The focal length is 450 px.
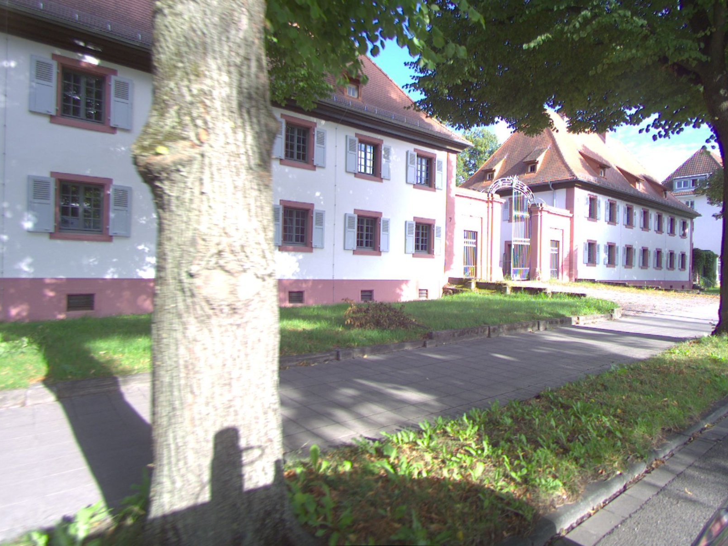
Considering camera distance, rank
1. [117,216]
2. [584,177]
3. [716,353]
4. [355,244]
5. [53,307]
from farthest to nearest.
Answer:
[584,177]
[355,244]
[117,216]
[53,307]
[716,353]

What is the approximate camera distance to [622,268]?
32.5m

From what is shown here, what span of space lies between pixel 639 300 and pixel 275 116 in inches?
736

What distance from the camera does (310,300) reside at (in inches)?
653

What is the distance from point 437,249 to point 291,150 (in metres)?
18.7

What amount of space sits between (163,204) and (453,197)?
1277cm

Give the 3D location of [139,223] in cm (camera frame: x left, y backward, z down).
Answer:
(640, -1325, -137)

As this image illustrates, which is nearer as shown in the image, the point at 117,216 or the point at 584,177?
the point at 117,216

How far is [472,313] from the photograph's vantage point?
1068 cm

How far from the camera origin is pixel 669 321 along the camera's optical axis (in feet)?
38.1

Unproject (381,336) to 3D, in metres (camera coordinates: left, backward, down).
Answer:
(-0.31, -7.56, 1.02)

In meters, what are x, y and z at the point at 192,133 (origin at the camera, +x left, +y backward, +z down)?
(0.72, -1.94, -0.57)

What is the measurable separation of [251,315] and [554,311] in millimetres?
7242

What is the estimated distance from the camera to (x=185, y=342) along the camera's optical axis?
6745mm

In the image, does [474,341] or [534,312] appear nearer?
[474,341]

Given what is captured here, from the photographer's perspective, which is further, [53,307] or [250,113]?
[53,307]

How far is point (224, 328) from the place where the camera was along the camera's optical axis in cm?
845

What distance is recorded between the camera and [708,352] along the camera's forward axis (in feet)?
22.6

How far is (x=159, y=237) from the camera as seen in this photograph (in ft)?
44.6

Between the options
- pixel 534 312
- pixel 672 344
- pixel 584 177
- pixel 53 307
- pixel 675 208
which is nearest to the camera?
pixel 672 344

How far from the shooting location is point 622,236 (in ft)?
106

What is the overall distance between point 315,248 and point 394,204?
13.9 ft

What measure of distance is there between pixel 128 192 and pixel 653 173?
4595 cm
